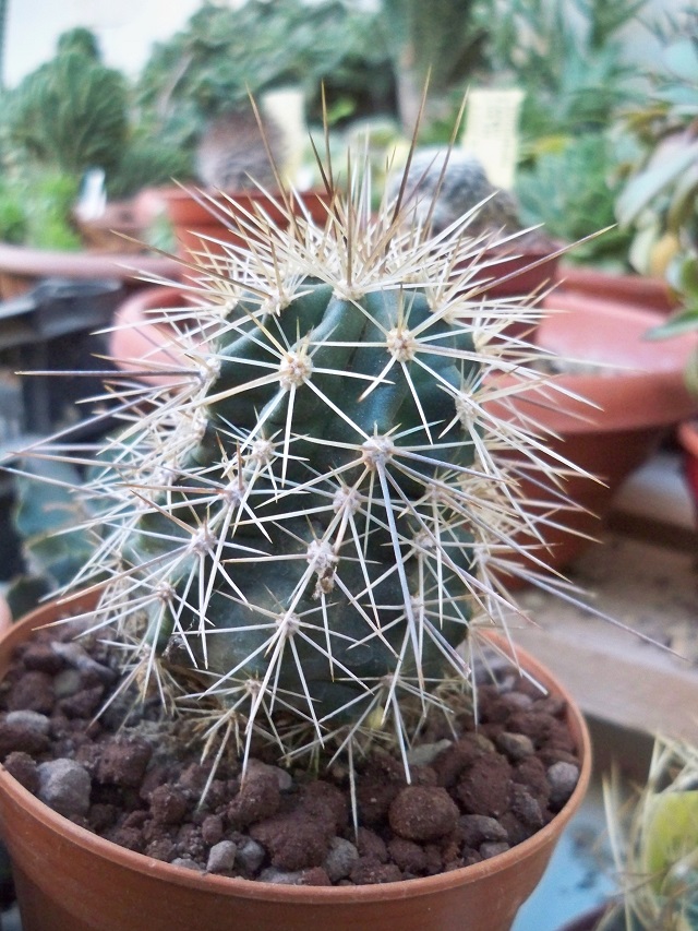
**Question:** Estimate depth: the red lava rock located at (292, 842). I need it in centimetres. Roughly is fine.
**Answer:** 21

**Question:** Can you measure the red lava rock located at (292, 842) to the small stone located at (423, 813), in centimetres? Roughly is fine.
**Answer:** 2

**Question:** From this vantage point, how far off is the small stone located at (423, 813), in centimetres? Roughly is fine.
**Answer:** 22

